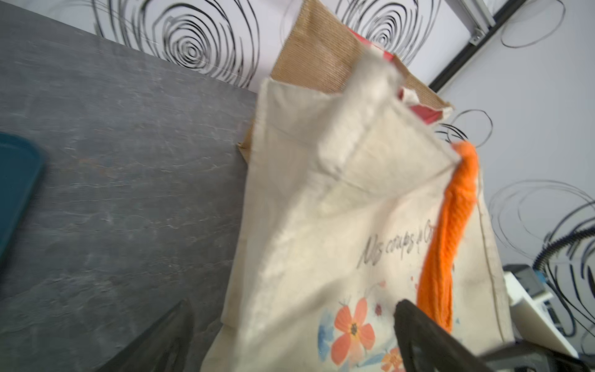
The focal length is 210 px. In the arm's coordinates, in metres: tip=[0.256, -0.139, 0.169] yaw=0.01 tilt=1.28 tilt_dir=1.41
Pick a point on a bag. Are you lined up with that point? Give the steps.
Bag: at (323, 49)
Spot straight below the gripper: (209, 355)
Gap right in the image ≈ 0.017 m
Gap up in the image ≈ 0.267 m
Image right, in the arm's axes = (cos(yaw), sin(yaw)) = (cos(0.01), sin(0.01)) = (1.000, 0.010)
Image up, in the arm's axes = (-sin(yaw), cos(yaw)) = (-0.010, 1.000)
Move = gap right × image right + gap up × image up = 0.017 × (1.000, 0.010) + 0.267 × (-0.010, 1.000) = (0.014, 0.267) m
Target = tip + move = (0.256, -0.139) + (0.014, 0.267) = (0.270, 0.128) m
Distance to move = √(0.014² + 0.267²) = 0.267 m
Lined up (within 0.02 m)? 0.267 ≥ 0.02, so no
